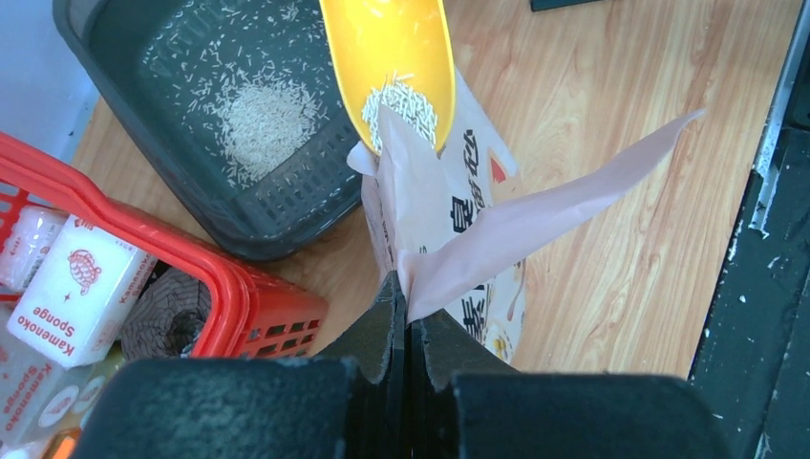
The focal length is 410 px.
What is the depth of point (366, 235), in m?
0.428
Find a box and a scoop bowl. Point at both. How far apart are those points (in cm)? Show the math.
Box: pixel (287, 205), depth ≈ 36.6 cm
Scoop bowl: pixel (386, 47), depth ≈ 20.5 cm
Offset across the image ≈ 11.8 cm
Depth offset = 36.6 − 20.5 = 16.1 cm
Straight-line distance = √(offset across the image² + depth offset²) = √(11.8² + 16.1²) = 20.0 cm
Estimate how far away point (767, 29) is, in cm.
39.6
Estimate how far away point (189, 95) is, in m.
0.476
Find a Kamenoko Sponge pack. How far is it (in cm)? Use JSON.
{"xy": [81, 292], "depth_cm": 30.7}
